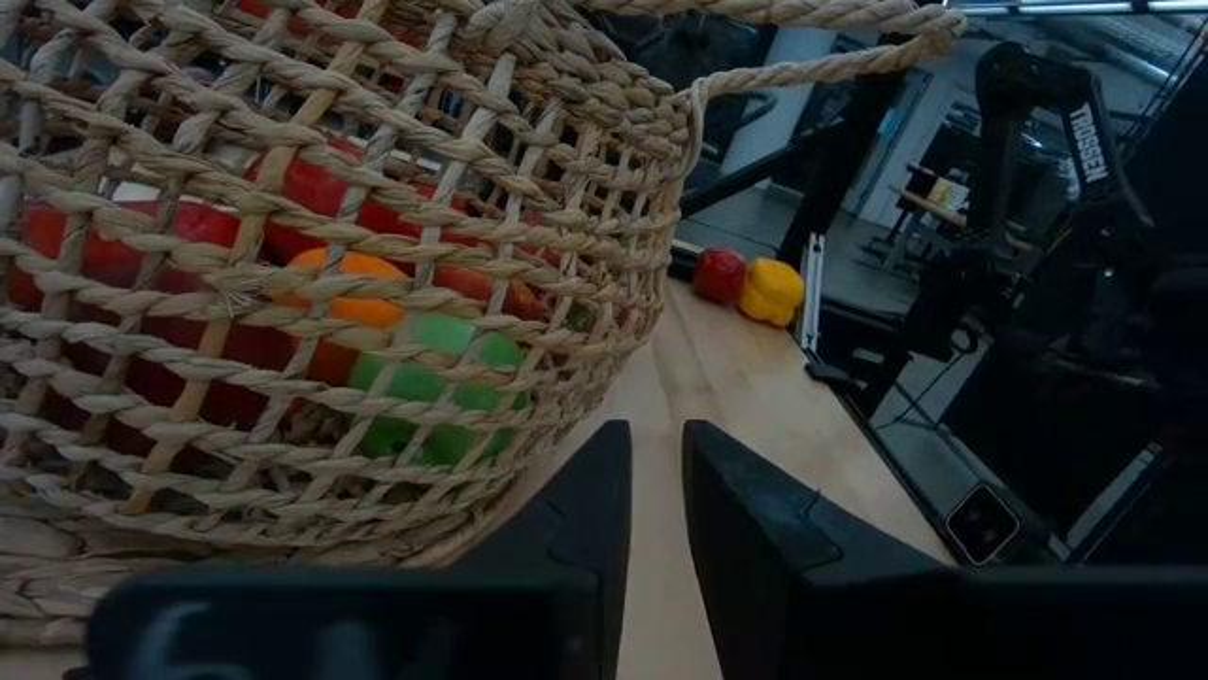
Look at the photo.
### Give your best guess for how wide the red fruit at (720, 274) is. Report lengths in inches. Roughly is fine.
2 inches

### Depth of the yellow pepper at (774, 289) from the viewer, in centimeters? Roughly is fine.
69 centimeters

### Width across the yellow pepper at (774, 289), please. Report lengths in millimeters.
65 millimeters

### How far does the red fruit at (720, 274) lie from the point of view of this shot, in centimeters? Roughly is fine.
70 centimeters

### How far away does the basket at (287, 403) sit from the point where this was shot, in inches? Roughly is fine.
8 inches

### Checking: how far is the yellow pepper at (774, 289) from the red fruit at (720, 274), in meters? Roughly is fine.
0.06 meters

